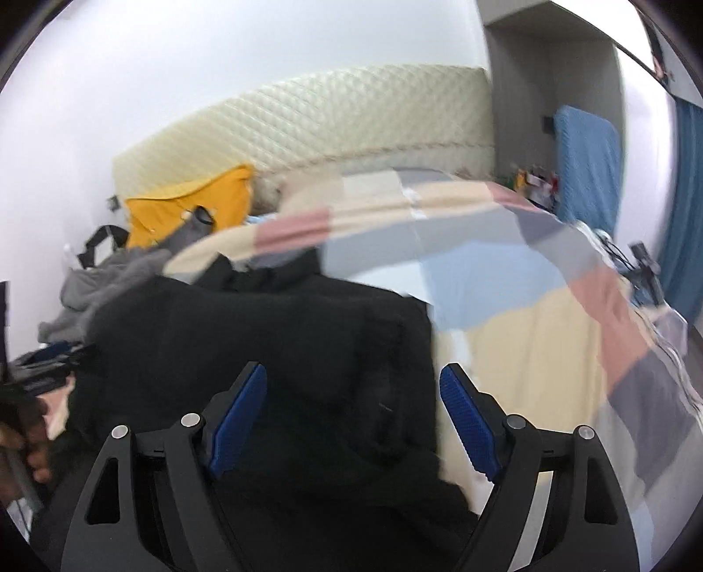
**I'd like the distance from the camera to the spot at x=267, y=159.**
88.9 cm.

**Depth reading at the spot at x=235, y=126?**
81.5 cm.

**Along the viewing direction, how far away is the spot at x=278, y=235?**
59.7 cm.

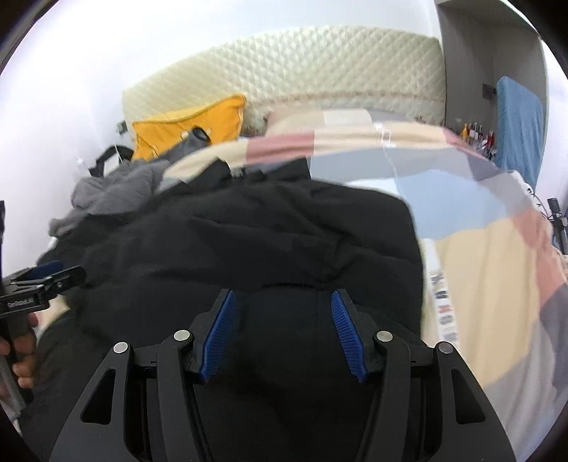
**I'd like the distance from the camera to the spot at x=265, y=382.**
12.0 cm.

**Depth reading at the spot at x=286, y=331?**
13.1 cm.

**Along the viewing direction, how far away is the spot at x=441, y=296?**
20.1 cm.

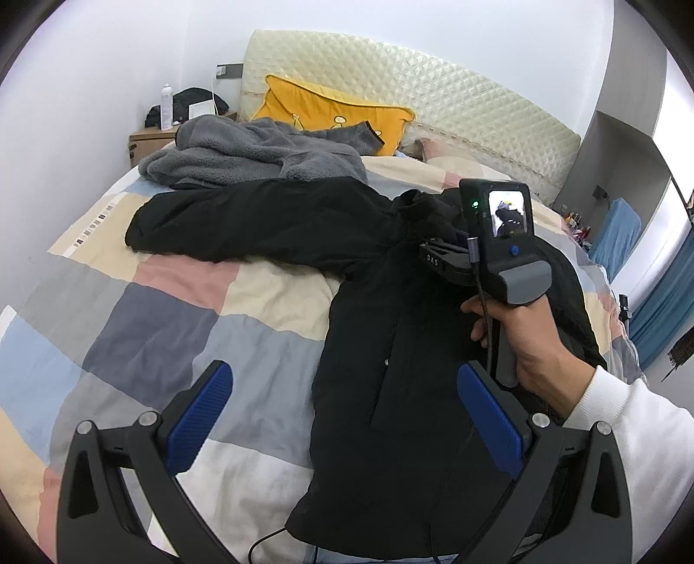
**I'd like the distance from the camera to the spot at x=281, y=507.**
17.7 cm.

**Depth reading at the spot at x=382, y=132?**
87.3 cm.

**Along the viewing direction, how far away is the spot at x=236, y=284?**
35.3 cm.

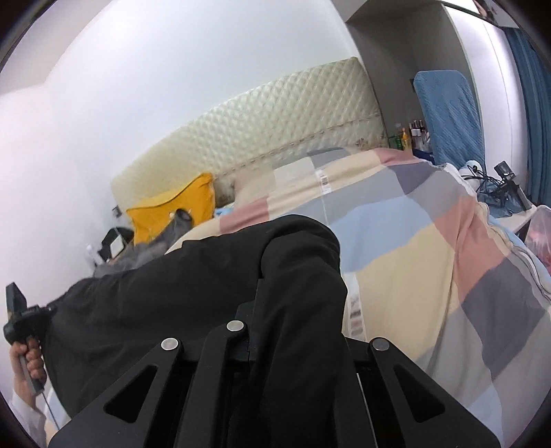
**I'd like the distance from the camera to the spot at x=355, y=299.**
33.2 cm.

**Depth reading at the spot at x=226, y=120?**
96.2 cm.

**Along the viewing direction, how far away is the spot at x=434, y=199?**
40.2 cm.

